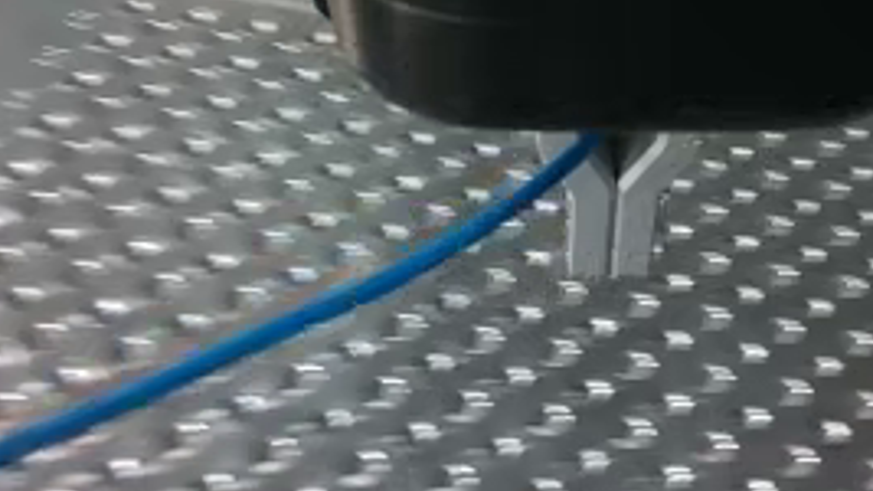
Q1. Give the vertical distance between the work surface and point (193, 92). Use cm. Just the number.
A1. 0.0

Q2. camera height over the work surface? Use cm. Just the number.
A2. 20.1

